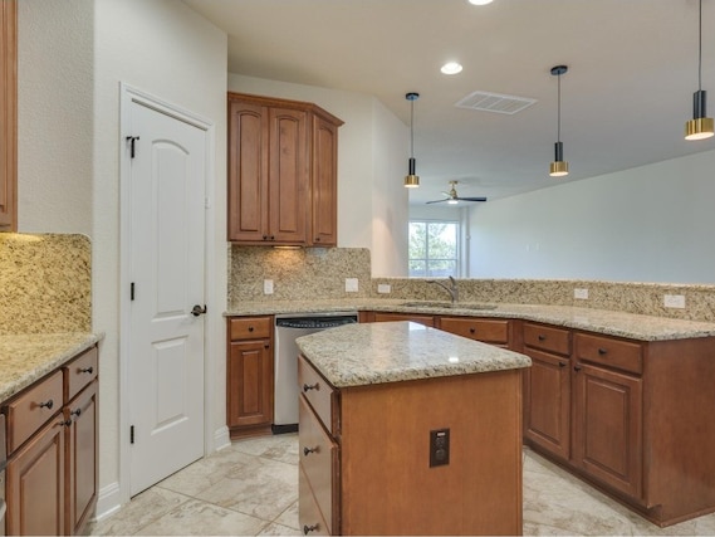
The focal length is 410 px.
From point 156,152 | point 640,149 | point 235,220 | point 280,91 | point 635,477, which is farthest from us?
point 640,149

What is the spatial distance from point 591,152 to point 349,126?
3.85 metres

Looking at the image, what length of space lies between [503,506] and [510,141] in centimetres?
492

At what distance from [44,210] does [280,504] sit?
6.17 feet

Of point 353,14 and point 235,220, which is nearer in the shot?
point 353,14

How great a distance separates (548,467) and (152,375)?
2.47 metres

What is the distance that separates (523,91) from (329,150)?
6.21 ft

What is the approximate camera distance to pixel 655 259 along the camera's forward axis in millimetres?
6065

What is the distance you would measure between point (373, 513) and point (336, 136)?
3.13 meters

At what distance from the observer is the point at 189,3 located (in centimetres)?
258

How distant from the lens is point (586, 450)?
2263mm

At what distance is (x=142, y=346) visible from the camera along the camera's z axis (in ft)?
7.51

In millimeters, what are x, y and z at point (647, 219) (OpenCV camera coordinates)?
(4527, -765, 6172)

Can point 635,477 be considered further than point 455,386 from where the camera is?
Yes

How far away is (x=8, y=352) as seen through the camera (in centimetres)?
161

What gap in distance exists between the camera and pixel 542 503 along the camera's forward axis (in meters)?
2.14

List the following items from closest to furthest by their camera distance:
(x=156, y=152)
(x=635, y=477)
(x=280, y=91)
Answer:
(x=635, y=477)
(x=156, y=152)
(x=280, y=91)

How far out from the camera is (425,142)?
5.37m

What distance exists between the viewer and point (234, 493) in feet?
7.48

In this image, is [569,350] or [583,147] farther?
[583,147]

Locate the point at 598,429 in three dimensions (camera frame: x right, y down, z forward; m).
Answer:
(1.33, 0.88, 2.19)

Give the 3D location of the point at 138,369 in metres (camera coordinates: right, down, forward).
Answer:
(-1.20, 0.55, 2.27)

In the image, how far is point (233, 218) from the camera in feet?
10.2
